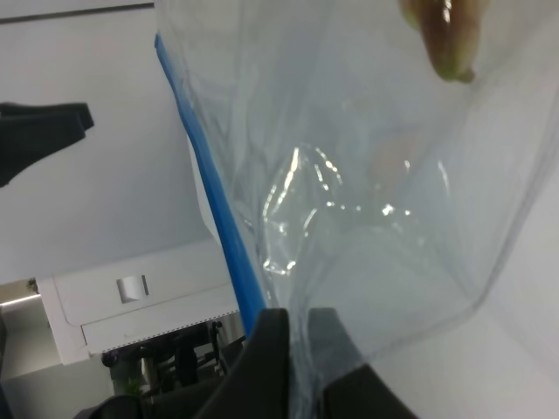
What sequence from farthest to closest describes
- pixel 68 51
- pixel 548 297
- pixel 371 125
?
pixel 68 51, pixel 371 125, pixel 548 297

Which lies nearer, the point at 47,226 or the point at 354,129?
the point at 354,129

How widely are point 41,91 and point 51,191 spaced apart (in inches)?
6.83

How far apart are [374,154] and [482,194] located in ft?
0.233

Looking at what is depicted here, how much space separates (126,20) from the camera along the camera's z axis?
67.0 cm

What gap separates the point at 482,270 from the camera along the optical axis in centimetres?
23.7

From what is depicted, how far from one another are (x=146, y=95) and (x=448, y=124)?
581 mm

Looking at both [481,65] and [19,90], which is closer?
[481,65]

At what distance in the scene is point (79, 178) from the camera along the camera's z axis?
0.808 meters

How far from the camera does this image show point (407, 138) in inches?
10.52

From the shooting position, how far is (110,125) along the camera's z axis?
760 millimetres

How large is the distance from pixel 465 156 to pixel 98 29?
0.570 meters

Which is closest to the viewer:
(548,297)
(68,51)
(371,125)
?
(548,297)

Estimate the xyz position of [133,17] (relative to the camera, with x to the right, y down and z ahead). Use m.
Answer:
(-0.182, -0.246, 0.670)

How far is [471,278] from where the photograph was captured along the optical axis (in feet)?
0.798

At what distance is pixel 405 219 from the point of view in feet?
0.898

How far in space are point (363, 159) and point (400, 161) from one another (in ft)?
0.086

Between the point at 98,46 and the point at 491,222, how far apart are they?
1.958 feet

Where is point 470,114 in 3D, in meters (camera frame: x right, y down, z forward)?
(0.084, -0.043, 0.232)

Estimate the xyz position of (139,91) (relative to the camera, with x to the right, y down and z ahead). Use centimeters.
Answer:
(-19.2, -17.0, 73.6)

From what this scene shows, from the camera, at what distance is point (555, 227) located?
19.8cm

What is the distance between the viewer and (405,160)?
270 millimetres

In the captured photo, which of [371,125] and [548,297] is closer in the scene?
[548,297]
